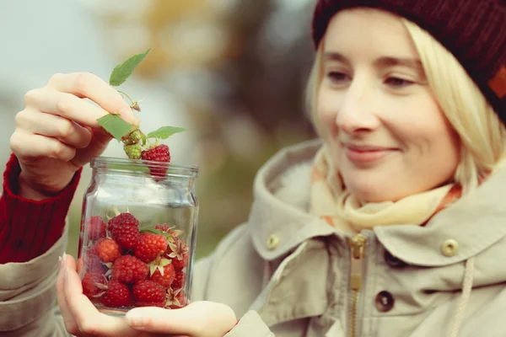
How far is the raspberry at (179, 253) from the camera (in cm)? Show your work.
Edge pixels: (179, 240), (179, 270)
True span ≈ 2.0 cm
Span in pixels = 270 − 240 = 30 px
Focal length ≈ 990 px
Depth = focal length × true span ÷ span in pixels = 990 × 2.0 ÷ 30 = 66.0 cm
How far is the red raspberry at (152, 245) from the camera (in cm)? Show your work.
Edge pixels: (133, 247), (167, 247)
True span ≈ 2.1 cm
Span in pixels = 167 − 133 = 34 px
Depth = focal length × true span ÷ span in pixels = 990 × 2.1 ÷ 34 = 61.1 cm
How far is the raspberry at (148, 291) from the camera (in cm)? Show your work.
Edge pixels: (132, 292), (166, 292)
True span ≈ 2.2 cm
Span in pixels = 166 − 132 = 34 px
Depth = focal length × true span ÷ span in pixels = 990 × 2.2 ÷ 34 = 64.1 cm
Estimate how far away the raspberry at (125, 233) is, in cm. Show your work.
Edge pixels: (127, 212), (127, 250)
True span ≈ 2.4 cm
Span in pixels = 250 − 212 = 38 px
Depth = focal length × true span ÷ span in pixels = 990 × 2.4 ÷ 38 = 62.5 cm
